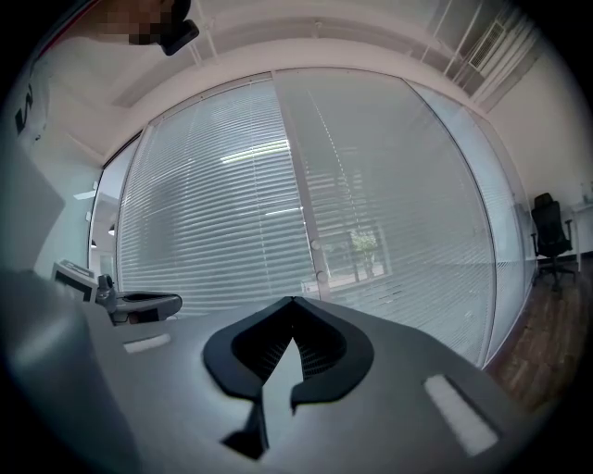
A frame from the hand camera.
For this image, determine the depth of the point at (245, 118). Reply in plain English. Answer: It's 43.7 centimetres away.
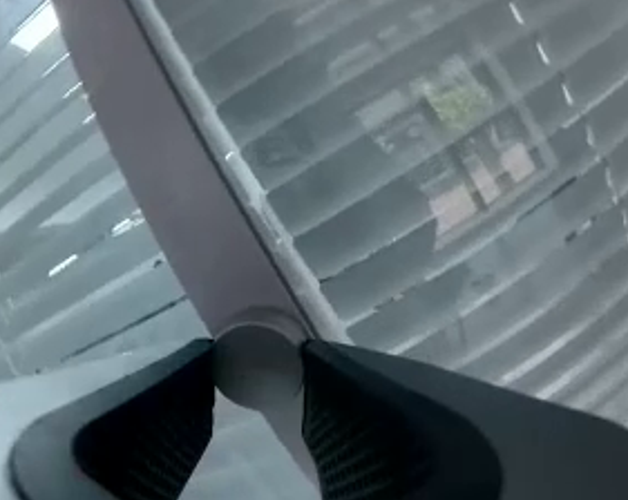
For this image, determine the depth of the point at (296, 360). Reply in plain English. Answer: It's 10.9 centimetres away.
